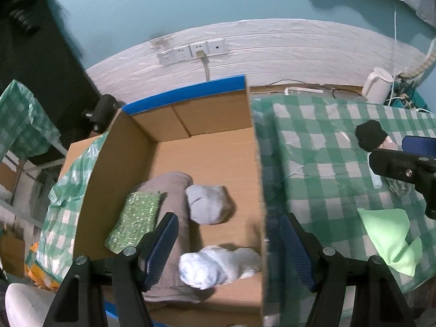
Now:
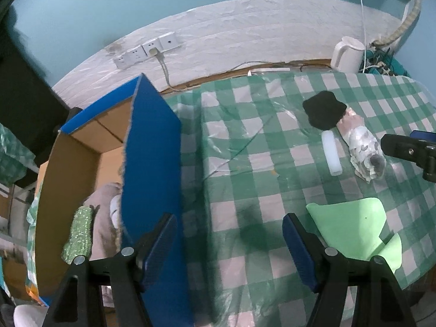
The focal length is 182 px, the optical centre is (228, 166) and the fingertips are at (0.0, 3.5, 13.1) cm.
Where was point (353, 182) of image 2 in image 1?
[387, 195]
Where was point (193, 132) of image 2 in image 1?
[266, 137]
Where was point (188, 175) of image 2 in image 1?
[267, 174]
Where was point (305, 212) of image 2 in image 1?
[356, 214]
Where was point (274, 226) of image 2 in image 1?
[336, 223]
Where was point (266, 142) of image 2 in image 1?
[328, 155]
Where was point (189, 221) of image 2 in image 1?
[270, 215]
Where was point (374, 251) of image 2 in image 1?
[401, 250]
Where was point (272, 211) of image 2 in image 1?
[334, 211]
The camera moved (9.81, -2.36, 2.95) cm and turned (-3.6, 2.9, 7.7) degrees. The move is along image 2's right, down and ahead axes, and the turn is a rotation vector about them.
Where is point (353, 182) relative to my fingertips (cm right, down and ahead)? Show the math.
Same point in image 1: (387, 195)
Lens distortion: too large to triangulate
Depth by eye ≈ 21.5 cm
Right of the camera ≈ 17.8 cm
Down from the camera ≈ 2.3 cm
From the fingertips = (right, down, depth) − fingertips = (17.8, 2.3, 21.5) − (0.0, 3.5, 13.1) = (17.8, -1.2, 8.4) cm
Between the fingers? no
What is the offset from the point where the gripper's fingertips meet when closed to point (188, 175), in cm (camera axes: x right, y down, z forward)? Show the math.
Same point in image 1: (267, 174)
Lens distortion: small
Without the rotation = (267, 174) rotated by (3.6, -2.9, -7.7) degrees = (257, 158)
Parallax in x = 257 − 188 = 69 px
Pixels from centre = 257 − 228 = 29 px
Depth = (focal length × move right − pixels from centre × move ahead) / parallax = (182 × 9.81 − 29 × 2.95) / 69 = (1785.42 − 85.55) / 69 = 1699.87 / 69 = 24.6 cm
Right of the camera = (x − centre x) × depth / focal length = (188 − 228) × 24.6 / 182 = -5.4 cm
Down from the camera = (y − centre y) × depth / focal length = (175 − 166) × 24.6 / 182 = 1.2 cm
From the fingertips = (right, down, depth) − fingertips = (-5.4, 1.2, 24.6) − (0.0, 3.5, 13.1) = (-5.4, -2.3, 11.5) cm
Between the fingers? no
